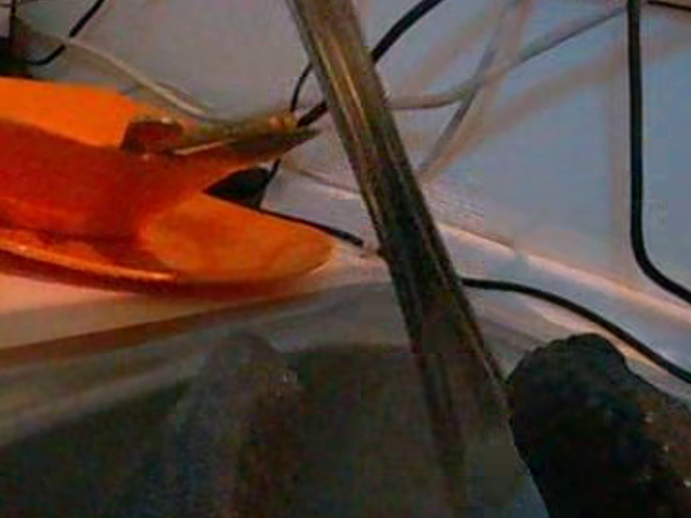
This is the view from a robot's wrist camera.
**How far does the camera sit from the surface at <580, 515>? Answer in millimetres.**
Somewhere near 80mm.

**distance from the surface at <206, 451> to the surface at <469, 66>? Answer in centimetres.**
Straight line: 44.8cm.

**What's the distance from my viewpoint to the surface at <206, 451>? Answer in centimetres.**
Maybe 7.2cm.

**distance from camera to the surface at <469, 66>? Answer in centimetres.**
It's 48.8cm away.

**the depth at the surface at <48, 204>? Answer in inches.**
14.5in.

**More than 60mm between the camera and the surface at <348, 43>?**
Yep

